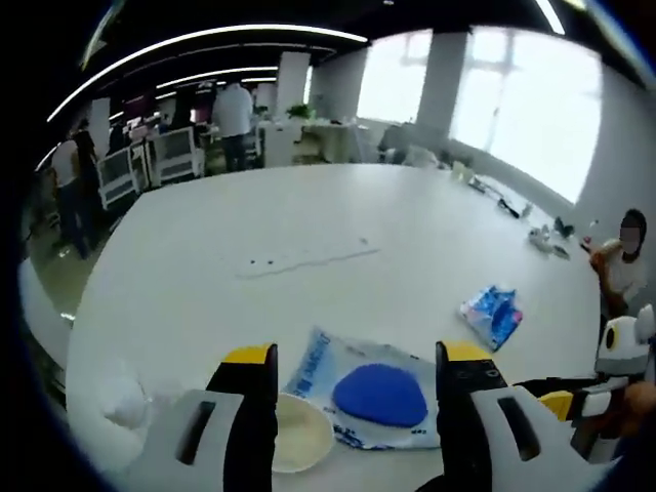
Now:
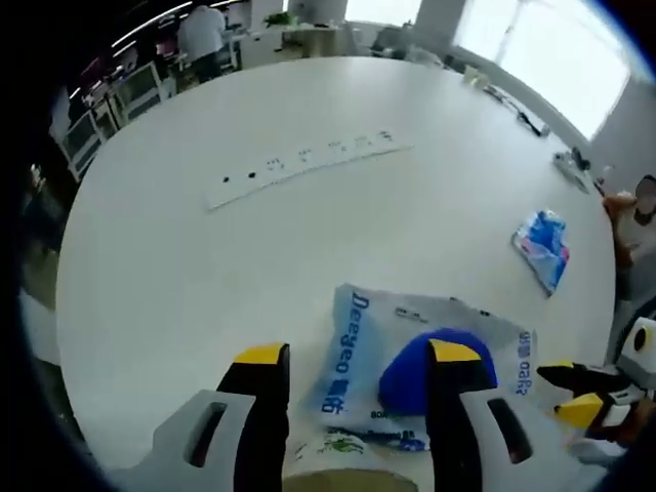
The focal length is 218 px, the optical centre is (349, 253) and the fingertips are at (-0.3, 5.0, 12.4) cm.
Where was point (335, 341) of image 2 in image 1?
[302, 364]
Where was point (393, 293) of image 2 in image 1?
[347, 338]
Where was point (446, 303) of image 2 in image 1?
[383, 348]
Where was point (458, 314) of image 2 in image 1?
[393, 355]
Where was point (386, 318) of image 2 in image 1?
[340, 352]
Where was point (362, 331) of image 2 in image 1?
[322, 359]
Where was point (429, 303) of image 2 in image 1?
[372, 346]
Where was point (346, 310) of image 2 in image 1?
[315, 343]
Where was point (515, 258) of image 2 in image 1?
[458, 324]
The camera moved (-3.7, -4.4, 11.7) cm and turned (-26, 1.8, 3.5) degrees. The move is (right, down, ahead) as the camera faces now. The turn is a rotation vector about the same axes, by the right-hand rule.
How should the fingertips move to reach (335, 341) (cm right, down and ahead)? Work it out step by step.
Same point in image 1: (302, 364)
Lens distortion: too large to triangulate
Estimated depth ≈ 13.3 cm
Right of the camera ≈ -0.9 cm
Down from the camera ≈ 5.7 cm
Offset = (right, down, depth) - fingertips = (-0.9, 5.7, 13.3) - (-0.3, 5.0, 12.4) = (-0.6, 0.7, 0.9) cm
Between the fingers? maybe
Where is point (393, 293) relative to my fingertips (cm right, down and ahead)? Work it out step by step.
Same point in image 1: (347, 338)
Lens distortion: too large to triangulate
Estimated depth ≈ 16.4 cm
Right of the camera = (x - centre x) × depth / focal length = (393 - 349) × 16.4 / 218 = 3.3 cm
Down from the camera = (y - centre y) × depth / focal length = (293 - 253) × 16.4 / 218 = 3.0 cm
Offset = (right, down, depth) - fingertips = (3.3, 3.0, 16.4) - (-0.3, 5.0, 12.4) = (3.6, -2.0, 4.0) cm
Between the fingers? no
